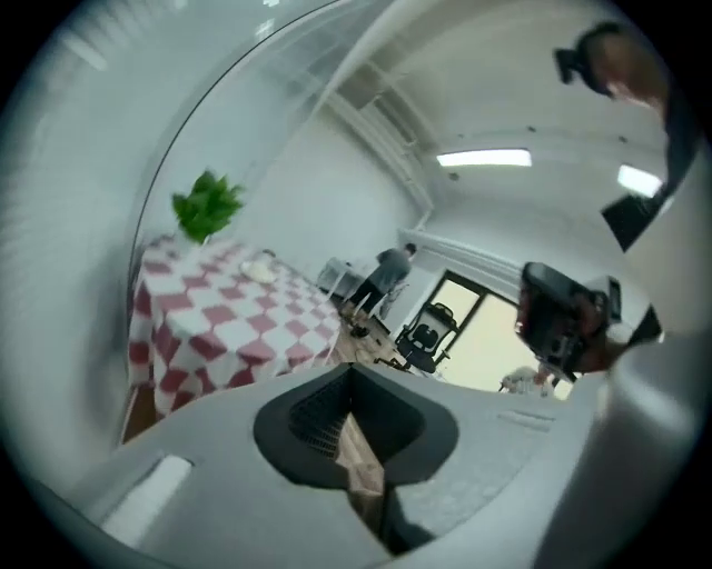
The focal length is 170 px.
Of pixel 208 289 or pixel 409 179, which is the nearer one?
pixel 208 289

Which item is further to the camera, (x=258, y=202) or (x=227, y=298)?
(x=258, y=202)

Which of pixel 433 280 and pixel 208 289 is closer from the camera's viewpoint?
pixel 208 289

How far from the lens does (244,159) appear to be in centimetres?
85.4

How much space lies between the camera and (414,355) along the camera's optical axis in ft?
5.622

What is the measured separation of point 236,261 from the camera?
62.3 cm

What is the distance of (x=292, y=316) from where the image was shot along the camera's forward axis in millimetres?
529

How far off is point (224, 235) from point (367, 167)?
2580 mm

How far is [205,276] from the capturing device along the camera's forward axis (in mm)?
407

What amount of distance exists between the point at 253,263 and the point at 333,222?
243.7 centimetres

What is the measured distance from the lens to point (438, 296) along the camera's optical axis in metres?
3.105

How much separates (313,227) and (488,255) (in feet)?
9.398

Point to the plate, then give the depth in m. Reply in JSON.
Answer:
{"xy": [259, 269], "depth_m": 0.662}

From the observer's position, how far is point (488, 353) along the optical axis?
7.203 feet

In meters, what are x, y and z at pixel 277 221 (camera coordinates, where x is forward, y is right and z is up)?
(2.413, -1.216, 0.981)

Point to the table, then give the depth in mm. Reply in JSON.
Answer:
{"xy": [211, 323], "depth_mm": 295}

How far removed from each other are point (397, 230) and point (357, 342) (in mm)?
2579

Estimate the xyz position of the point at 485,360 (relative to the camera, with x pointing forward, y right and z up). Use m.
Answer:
(2.194, 2.140, -1.263)

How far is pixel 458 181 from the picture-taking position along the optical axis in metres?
2.594
